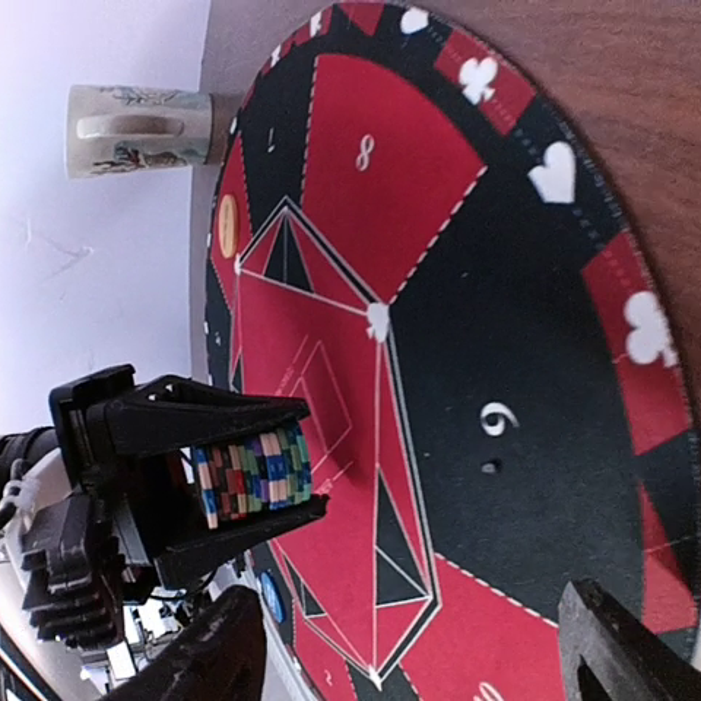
my fingertips and the yellow disc, less than 200 mm apart?

Nope

Compute the x-y correction (tool frame, no approach) needed to point the gripper at the mug.

Slide 244 mm left and 117 mm up.

How far in front of the end effector tip, along its axis, is the mug?

340 mm forward.

